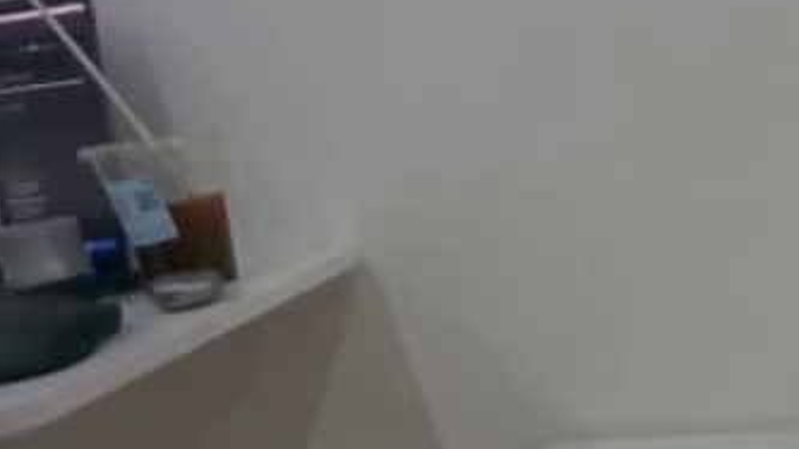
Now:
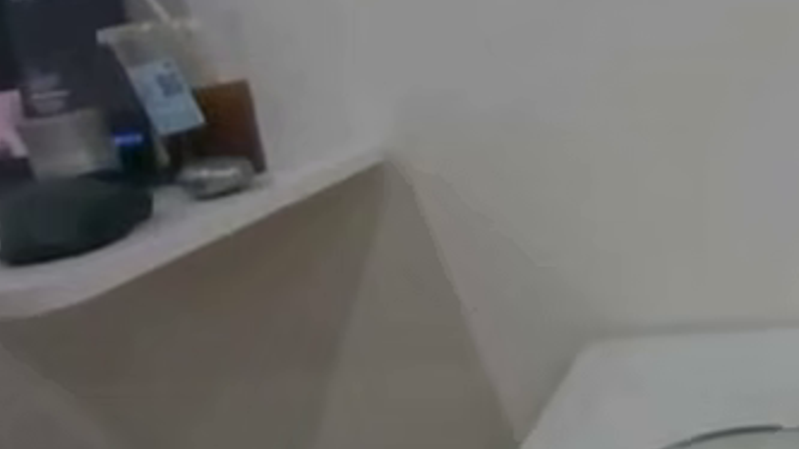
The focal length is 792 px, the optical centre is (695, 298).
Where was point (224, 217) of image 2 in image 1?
[191, 333]
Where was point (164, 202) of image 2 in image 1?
[133, 314]
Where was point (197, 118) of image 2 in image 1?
[171, 231]
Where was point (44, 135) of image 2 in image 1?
[18, 245]
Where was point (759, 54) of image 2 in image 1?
[715, 173]
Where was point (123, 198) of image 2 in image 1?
[92, 316]
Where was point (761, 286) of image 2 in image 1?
[720, 391]
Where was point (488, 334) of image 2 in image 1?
[452, 435]
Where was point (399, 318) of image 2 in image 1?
[365, 418]
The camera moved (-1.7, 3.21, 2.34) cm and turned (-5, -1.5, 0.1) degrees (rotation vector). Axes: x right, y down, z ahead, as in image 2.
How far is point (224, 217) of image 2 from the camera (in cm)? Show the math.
Match in image 1: (191, 333)
Lens distortion: small
Corrected for the turn = (191, 333) rotated by (5, 1.5, -0.1) degrees = (220, 265)
Shift in y = 265 - 217 = 48 px
Pixels from centre = 265 - 298 = -33 px
Depth = (focal length * move down - pixels from centre * move ahead) / shift = (792 * 3.21 - (-33) * 2.34) / 48 = (2542.32 - (-77.22)) / 48 = 2619.54 / 48 = 54.6 cm
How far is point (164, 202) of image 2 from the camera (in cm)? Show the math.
Match in image 1: (133, 314)
Lens distortion: small
Corrected for the turn = (133, 314) rotated by (5, 1.5, -0.1) degrees = (163, 246)
Shift in y = 246 - 202 = 44 px
Pixels from centre = 246 - 298 = -52 px
Depth = (focal length * move down - pixels from centre * move ahead) / shift = (792 * 3.21 - (-52) * 2.34) / 44 = (2542.32 - (-121.68)) / 44 = 2664 / 44 = 60.5 cm
